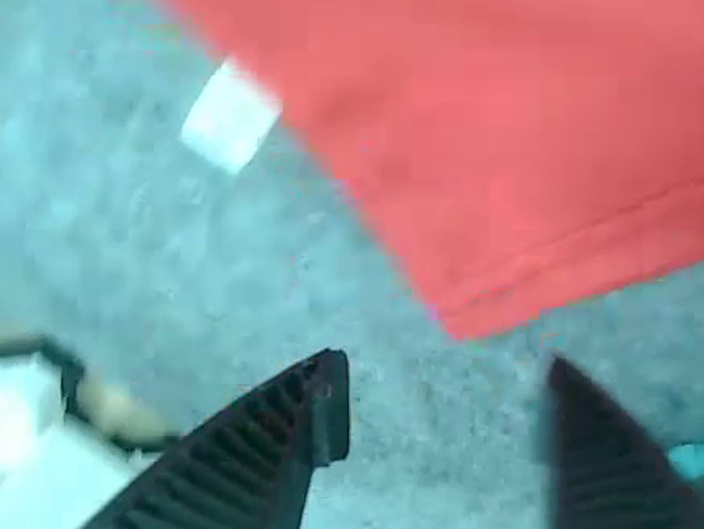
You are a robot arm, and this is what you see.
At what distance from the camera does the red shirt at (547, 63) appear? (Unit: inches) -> 5.7
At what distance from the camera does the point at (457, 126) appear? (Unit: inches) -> 6.3
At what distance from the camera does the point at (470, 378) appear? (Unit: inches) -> 8.0
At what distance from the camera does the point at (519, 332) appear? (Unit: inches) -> 7.4
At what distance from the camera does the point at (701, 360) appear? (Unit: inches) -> 7.0
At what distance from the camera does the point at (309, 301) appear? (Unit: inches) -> 7.9
